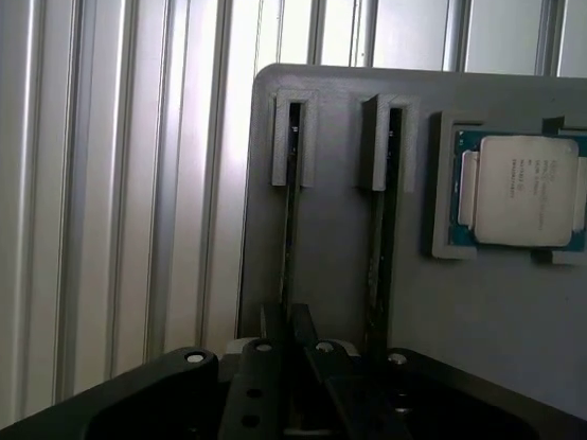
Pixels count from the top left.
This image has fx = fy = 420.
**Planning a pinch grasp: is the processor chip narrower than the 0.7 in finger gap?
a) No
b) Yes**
a

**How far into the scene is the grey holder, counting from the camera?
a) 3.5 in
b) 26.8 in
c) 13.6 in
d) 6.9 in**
d

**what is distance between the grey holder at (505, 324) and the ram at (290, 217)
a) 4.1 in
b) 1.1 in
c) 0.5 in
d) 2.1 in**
a

